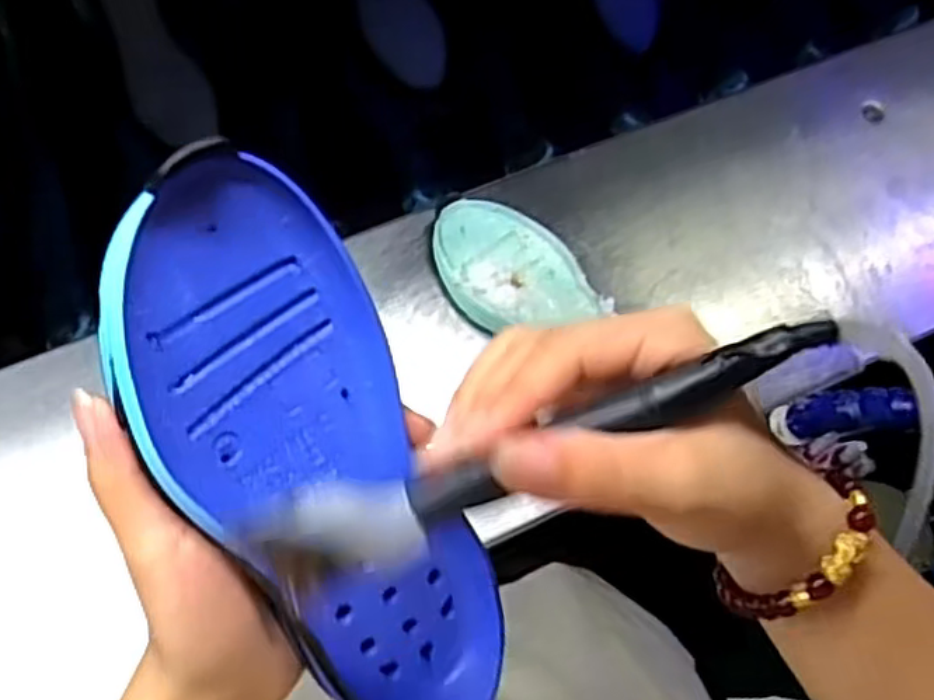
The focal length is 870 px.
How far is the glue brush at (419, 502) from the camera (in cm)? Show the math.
Edges: (245, 548), (837, 340)
Actual size parallel to the image plane ≈ 17.2 cm
Apparent size = √((837 − 245)² + (548 − 340)²) = 627 px
Depth = focal length × actual size ÷ apparent size = 870 × 17.2 ÷ 627 = 23.9 cm
